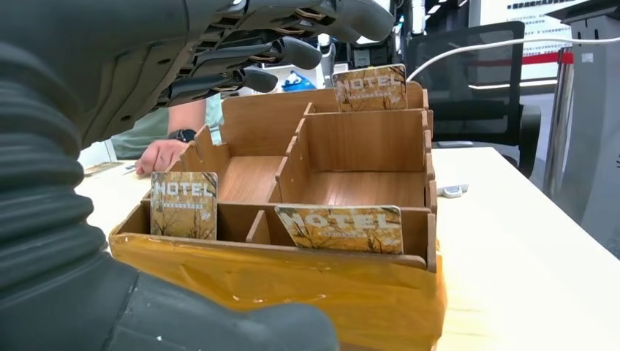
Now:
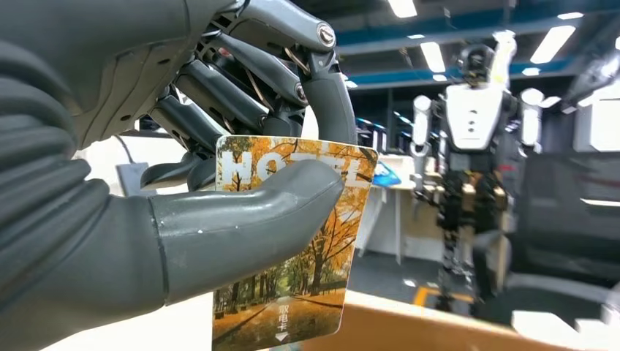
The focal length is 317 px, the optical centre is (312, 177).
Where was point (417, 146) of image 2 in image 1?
[323, 48]
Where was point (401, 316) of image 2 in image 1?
[254, 100]
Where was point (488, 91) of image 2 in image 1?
out of view
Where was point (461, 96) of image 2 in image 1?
out of view
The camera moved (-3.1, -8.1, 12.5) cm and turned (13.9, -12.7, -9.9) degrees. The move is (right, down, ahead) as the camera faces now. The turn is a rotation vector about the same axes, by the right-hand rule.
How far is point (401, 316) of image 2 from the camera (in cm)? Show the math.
Same point in image 1: (254, 100)
Lens distortion: small
With the camera's turn undone = (254, 100) rotated by (-13.9, 12.7, 9.9) degrees = (333, 176)
Disparity in y = 176 − 316 = -140 px
Pixels from centre = 176 − 177 = -1 px
Depth = (focal length × move down − pixels from centre × move ahead) / disparity = (317 × (-8.1) − (-1) × 12.5) / (-140) = (-2567.7 − (-12.5)) / (-140) = -2555.2 / (-140) = 18.3 cm
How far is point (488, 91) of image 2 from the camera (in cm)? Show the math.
Same point in image 1: out of view, so can't triangulate
Depth by eye ≈ 184.0 cm
